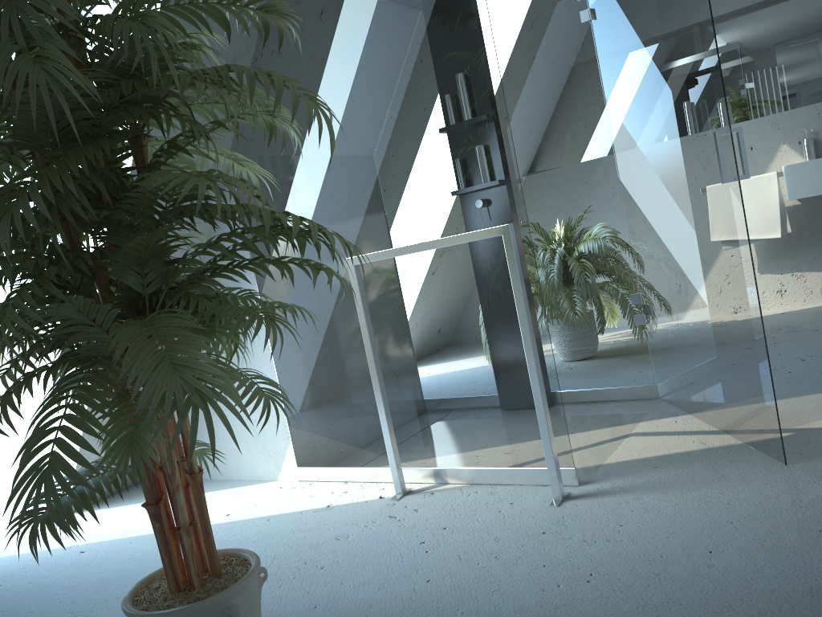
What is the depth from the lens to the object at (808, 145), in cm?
433.4
